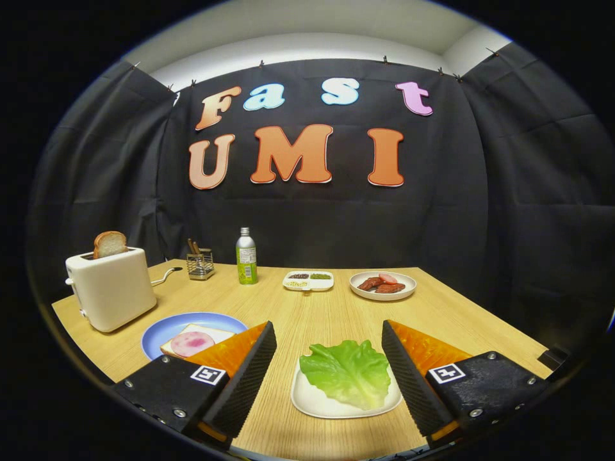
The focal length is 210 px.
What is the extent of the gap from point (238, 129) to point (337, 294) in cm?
99.2

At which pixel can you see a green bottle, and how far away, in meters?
(245, 257), 0.633 meters

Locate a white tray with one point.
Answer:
[325, 405]

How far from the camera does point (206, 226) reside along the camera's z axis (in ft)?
3.333

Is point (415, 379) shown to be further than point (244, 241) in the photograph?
No

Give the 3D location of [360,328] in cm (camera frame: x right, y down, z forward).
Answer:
(10.4, 22.6, 37.2)

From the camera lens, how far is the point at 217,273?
74.5 centimetres

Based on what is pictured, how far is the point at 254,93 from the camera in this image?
0.896 m

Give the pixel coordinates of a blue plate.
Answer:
(199, 318)

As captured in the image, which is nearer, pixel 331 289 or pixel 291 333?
pixel 291 333

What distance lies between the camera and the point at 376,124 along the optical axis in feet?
2.628

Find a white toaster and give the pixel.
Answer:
[108, 288]

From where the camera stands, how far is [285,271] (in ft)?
2.655

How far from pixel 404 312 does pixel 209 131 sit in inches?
50.76

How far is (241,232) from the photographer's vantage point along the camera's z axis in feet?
2.126

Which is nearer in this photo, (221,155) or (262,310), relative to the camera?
(262,310)

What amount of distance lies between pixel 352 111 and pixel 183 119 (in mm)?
1057

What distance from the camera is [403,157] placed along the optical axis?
80.0 centimetres

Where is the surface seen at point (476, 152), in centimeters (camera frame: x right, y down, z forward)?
(75.8, -43.5, 66.3)

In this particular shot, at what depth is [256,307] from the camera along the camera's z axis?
1.575 ft

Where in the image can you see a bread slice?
[110, 244]

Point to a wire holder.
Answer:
(200, 262)

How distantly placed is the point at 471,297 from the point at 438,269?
246 millimetres
